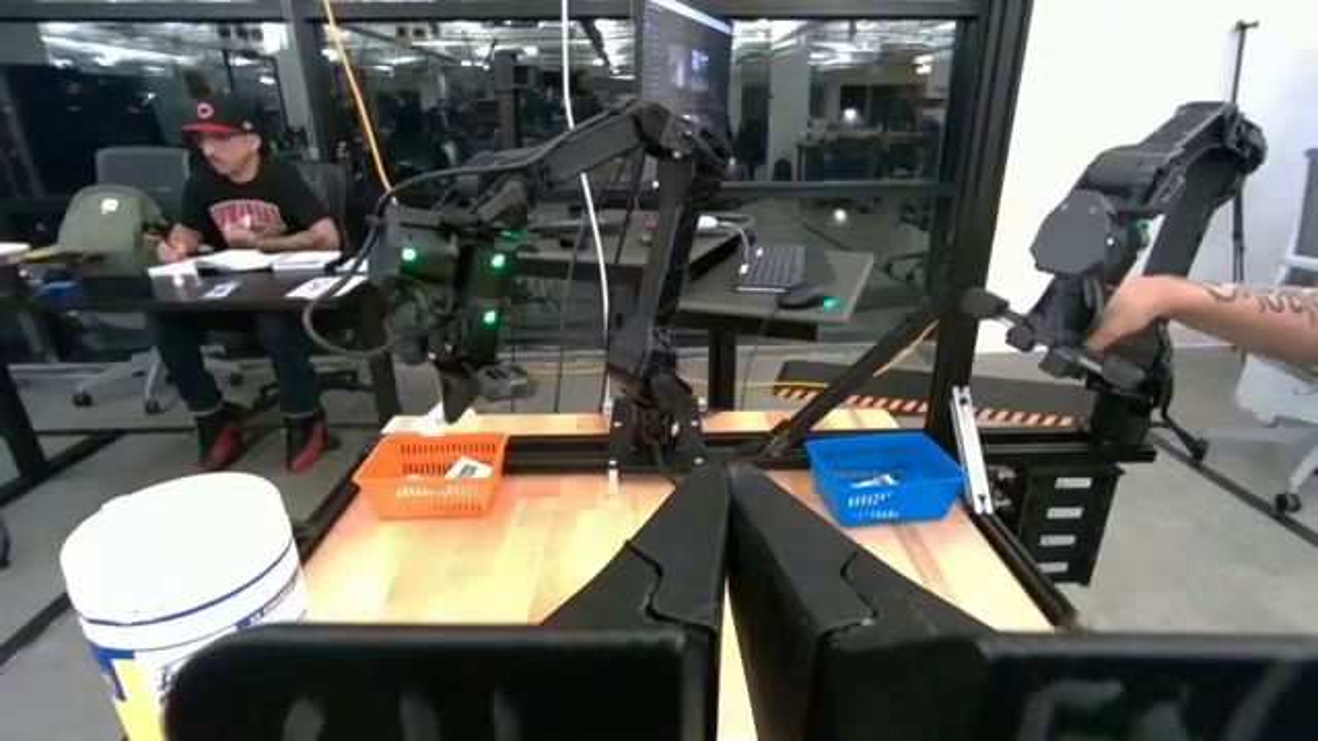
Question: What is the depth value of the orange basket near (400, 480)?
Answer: The depth is 73.1 cm.

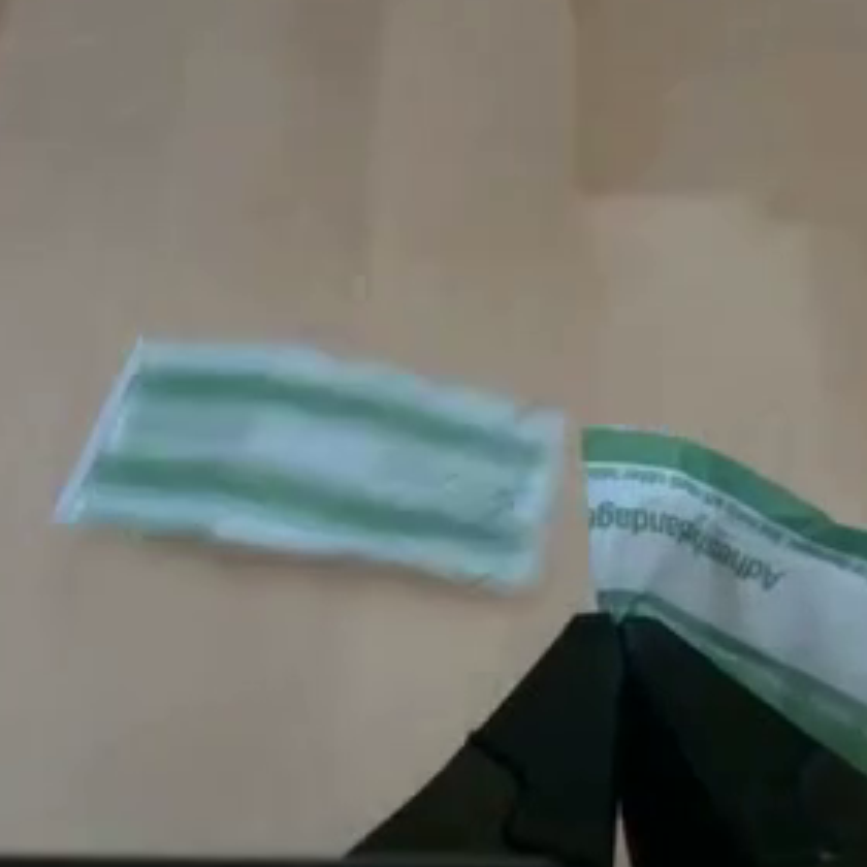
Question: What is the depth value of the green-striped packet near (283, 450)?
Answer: The depth is 19.2 cm.

